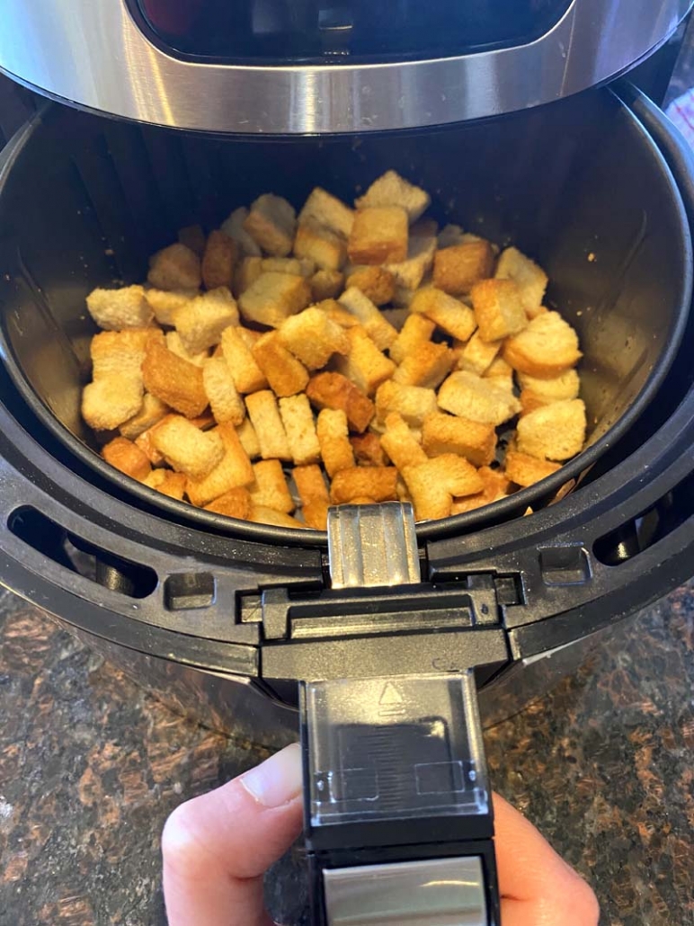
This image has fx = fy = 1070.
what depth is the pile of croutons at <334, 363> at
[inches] about 16.7 in
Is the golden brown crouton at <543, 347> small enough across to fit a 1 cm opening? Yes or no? no
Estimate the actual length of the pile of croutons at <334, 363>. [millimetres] about 186 mm
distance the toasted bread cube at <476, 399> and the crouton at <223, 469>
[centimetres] about 9.9 cm
